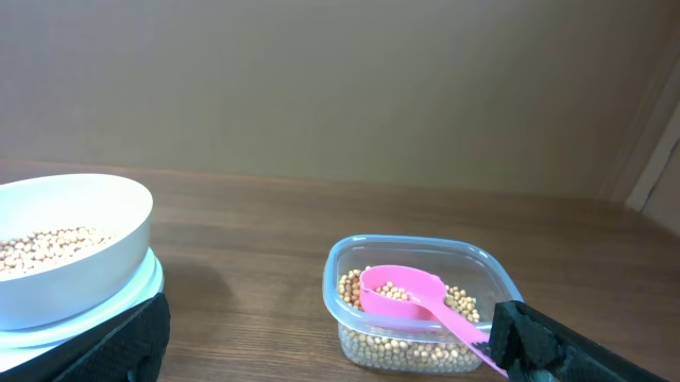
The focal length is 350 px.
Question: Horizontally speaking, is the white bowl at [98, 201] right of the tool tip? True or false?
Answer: false

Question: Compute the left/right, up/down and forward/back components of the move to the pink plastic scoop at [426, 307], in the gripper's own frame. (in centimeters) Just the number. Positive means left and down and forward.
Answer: [-6.6, 11.3, 12.4]

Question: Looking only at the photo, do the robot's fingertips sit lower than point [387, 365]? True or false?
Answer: false

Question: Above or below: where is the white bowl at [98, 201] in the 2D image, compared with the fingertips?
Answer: above

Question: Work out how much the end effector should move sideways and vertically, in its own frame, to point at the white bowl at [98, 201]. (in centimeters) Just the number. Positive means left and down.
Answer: [24.9, 8.6]

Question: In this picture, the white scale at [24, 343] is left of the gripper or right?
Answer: left

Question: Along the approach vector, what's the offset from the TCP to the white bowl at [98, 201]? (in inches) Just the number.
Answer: 9.6

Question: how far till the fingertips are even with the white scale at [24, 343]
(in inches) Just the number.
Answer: 3.8

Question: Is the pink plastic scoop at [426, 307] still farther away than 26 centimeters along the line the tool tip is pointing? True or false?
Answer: false

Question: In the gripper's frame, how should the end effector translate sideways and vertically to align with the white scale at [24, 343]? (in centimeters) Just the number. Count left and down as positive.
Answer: [21.5, 12.2]

